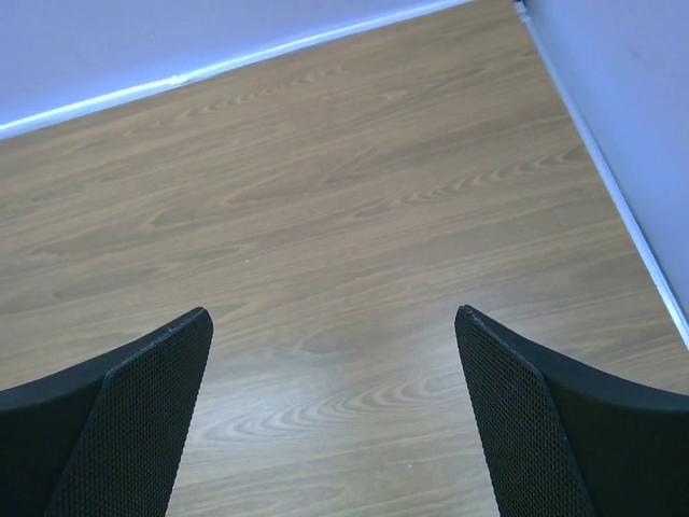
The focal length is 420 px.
Input: hey which is further back, the point at 47,181 or the point at 616,224
[A] the point at 47,181
[B] the point at 616,224
Output: [A]
Input: Depth reading at the point at 177,135?
[A] 110.8 cm
[B] 61.5 cm
Output: [B]
Input: Give the depth of the point at 538,167 relative to the camera.
[A] 22.0 cm
[B] 32.8 cm
[C] 49.0 cm
Output: [C]
Input: I need the actual distance from the point at 47,181 to the point at 314,205, not the on-screen one.
[A] 42.6 cm
[B] 147.8 cm
[C] 22.9 cm
[D] 79.4 cm
Output: [A]
Input: What distance separates the point at 314,205 from the camera?
[A] 52.6 cm
[B] 14.6 cm
[C] 7.7 cm
[D] 27.7 cm
Output: [A]
Input: Find out if the point at 603,235 is farther than 60 cm from the camera
[A] No
[B] Yes
Output: [A]
